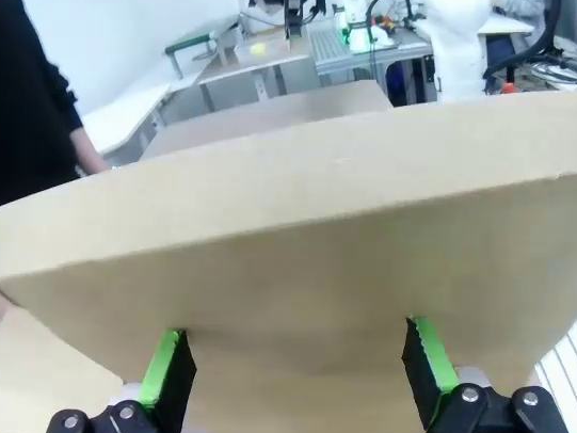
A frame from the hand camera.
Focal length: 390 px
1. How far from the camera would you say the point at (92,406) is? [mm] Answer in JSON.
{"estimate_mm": 254}
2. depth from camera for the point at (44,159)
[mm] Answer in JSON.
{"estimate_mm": 603}
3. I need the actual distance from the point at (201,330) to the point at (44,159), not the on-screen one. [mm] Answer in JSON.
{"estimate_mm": 650}
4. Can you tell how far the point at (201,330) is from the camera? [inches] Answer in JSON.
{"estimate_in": 4.9}
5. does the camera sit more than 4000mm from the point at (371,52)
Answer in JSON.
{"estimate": false}
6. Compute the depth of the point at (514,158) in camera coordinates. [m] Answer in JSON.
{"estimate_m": 0.086}
